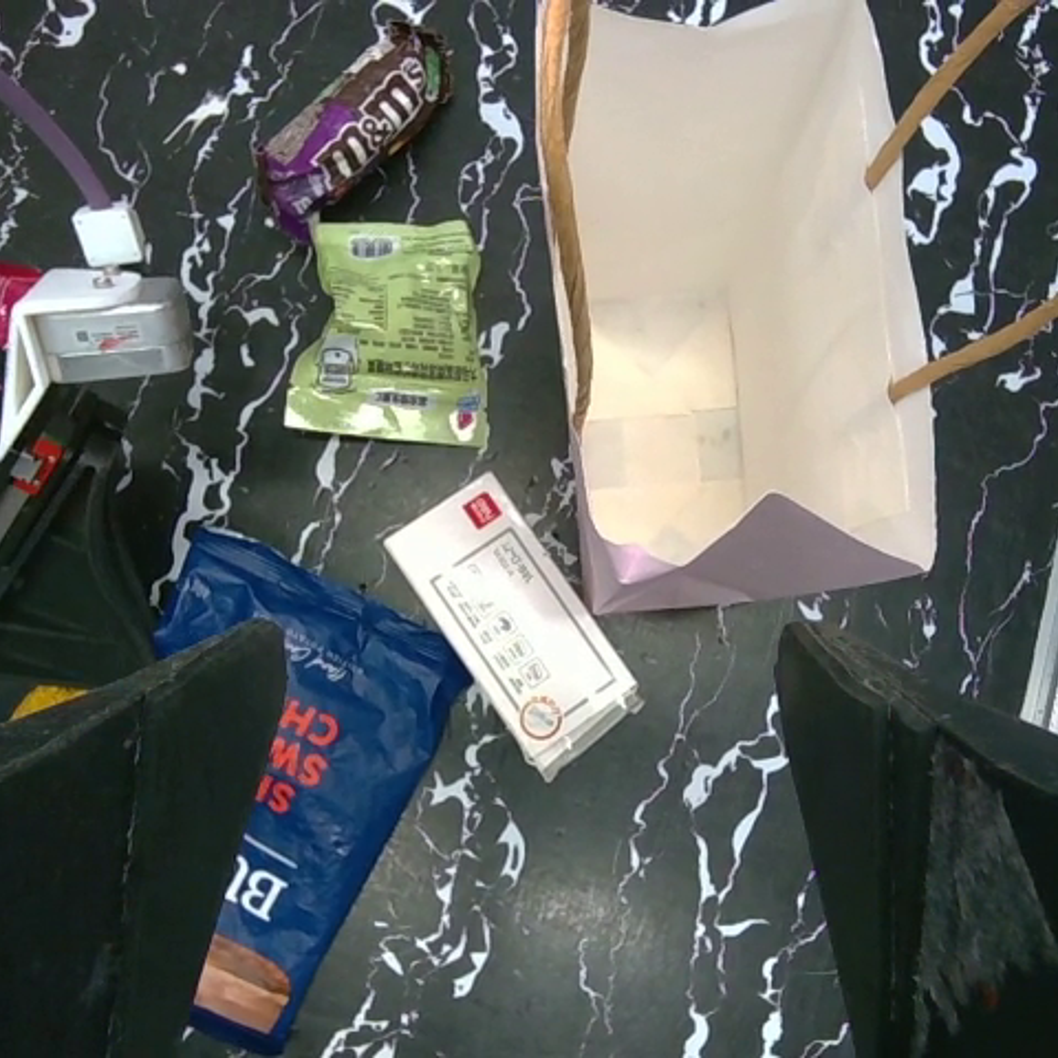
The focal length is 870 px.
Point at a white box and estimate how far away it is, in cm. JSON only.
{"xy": [512, 622], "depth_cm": 36.1}
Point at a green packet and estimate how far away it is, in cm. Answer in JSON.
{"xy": [397, 331], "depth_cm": 38.7}
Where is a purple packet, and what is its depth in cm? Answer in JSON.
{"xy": [358, 122], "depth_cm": 38.0}
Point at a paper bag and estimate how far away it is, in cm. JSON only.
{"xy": [721, 221], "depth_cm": 32.5}
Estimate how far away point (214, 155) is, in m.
0.415
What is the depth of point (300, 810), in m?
0.364
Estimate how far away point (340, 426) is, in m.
0.390
